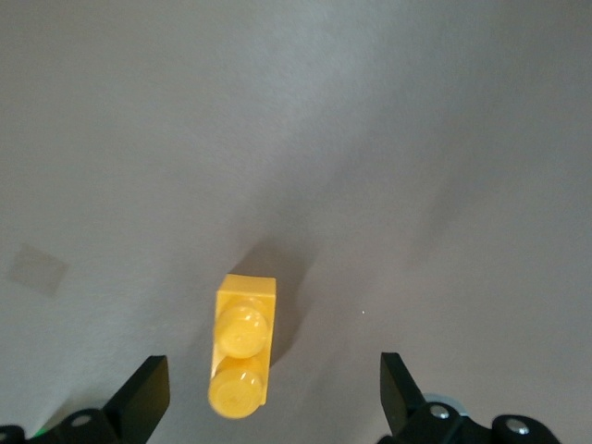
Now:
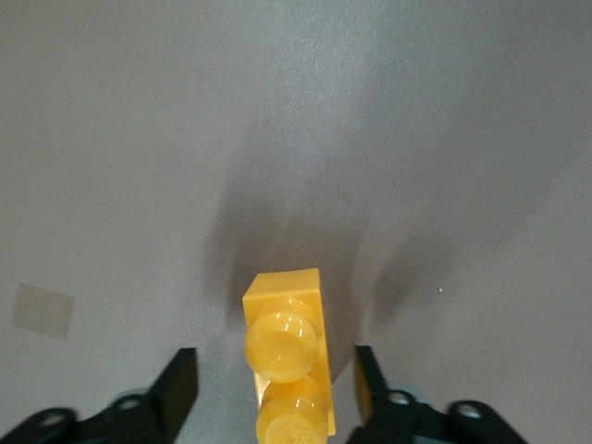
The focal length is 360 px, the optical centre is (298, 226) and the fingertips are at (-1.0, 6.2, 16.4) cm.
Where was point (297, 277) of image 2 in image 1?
[259, 283]
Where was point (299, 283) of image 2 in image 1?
[260, 288]
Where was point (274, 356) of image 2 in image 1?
[235, 337]
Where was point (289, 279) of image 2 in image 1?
[253, 283]
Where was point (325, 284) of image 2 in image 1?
[278, 291]
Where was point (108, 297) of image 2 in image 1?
[98, 269]
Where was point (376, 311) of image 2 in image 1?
[313, 318]
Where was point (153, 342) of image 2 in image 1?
[130, 312]
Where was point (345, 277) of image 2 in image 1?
[294, 289]
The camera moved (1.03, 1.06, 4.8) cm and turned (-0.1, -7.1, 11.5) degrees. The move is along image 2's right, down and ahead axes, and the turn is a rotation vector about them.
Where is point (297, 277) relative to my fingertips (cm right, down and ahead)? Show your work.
Same point in image 1: (259, 283)
Lens distortion: small
Without the rotation = (259, 283) rotated by (0.1, 7.1, -11.5) degrees = (315, 284)
Parallax in x = 315 − 297 = 18 px
Pixels from centre = 315 − 298 = 17 px
Depth = (focal length × move right − pixels from centre × move ahead) ÷ parallax = (360 × 1.03 − 17 × 4.8) ÷ 18 = (370.8 − 81.6) ÷ 18 = 289.2 ÷ 18 = 16.1 cm
Right of the camera = (x − centre x) × depth ÷ focal length = (297 − 298) × 16.1 ÷ 360 = 0.0 cm
Down from the camera = (y − centre y) × depth ÷ focal length = (277 − 226) × 16.1 ÷ 360 = 2.3 cm
From the fingertips = (right, down, depth) − fingertips = (0.0, 2.3, 16.1) − (-1.0, 6.2, 16.4) = (1.0, -3.9, -0.3) cm
Between the fingers? no
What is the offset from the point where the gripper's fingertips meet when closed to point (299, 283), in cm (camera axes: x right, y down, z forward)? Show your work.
Same point in image 1: (260, 288)
Lens distortion: small
Without the rotation = (260, 288) rotated by (0.1, 7.1, -11.5) degrees = (317, 289)
Parallax in x = 317 − 299 = 18 px
Pixels from centre = 317 − 298 = 19 px
Depth = (focal length × move right − pixels from centre × move ahead) ÷ parallax = (360 × 1.03 − 19 × 4.8) ÷ 18 = (370.8 − 91.2) ÷ 18 = 279.6 ÷ 18 = 15.5 cm
Right of the camera = (x − centre x) × depth ÷ focal length = (299 − 298) × 15.5 ÷ 360 = 0.0 cm
Down from the camera = (y − centre y) × depth ÷ focal length = (283 − 226) × 15.5 ÷ 360 = 2.5 cm
From the fingertips = (right, down, depth) − fingertips = (0.0, 2.5, 15.5) − (-1.0, 6.2, 16.4) = (1.0, -3.7, -0.9) cm
Between the fingers? no
